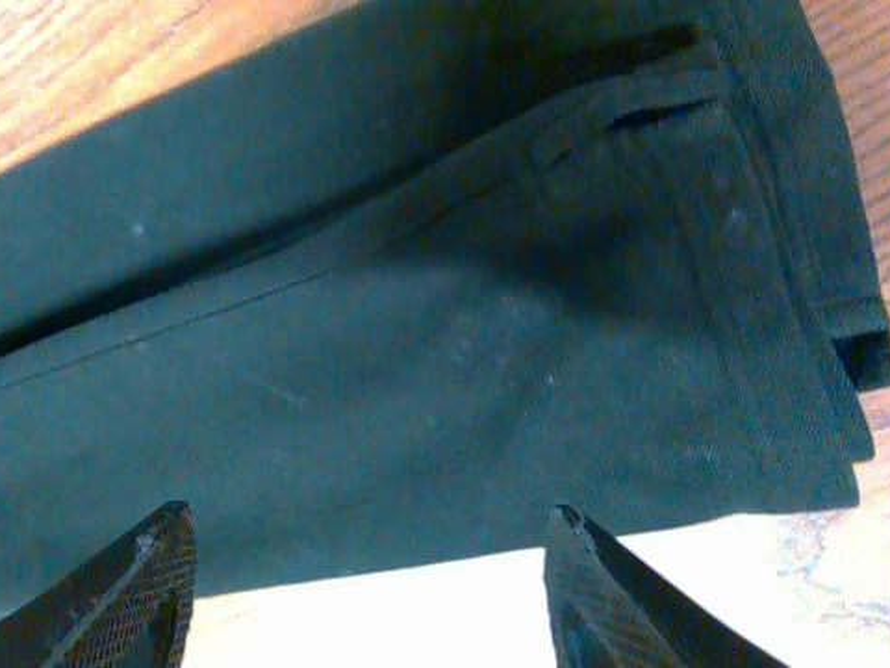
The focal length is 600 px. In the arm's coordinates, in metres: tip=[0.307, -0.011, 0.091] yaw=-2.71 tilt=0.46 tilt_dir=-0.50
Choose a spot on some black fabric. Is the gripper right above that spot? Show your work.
Black fabric: at (406, 294)
Going straight down, the gripper lands at: (461, 423)
Offset right in the image ≈ -0.017 m
Offset up in the image ≈ 0.040 m
Image right, in the arm's axes = (cos(yaw), sin(yaw)) = (cos(-2.71), sin(-2.71)) = (-0.908, -0.418)
Image up, in the arm's axes = (-sin(yaw), cos(yaw)) = (0.418, -0.908)
Move = offset right × image right + offset up × image up = -0.017 × (-0.908, -0.418) + 0.040 × (0.418, -0.908) = (0.032, -0.029) m
Goal = tip + move = (0.307, -0.011) + (0.032, -0.029) = (0.339, -0.040) m
Length of the move = √(0.032² + (-0.029)²) = 0.043 m
Lined up (within 0.02 m)? 0.043 ≥ 0.02, so no
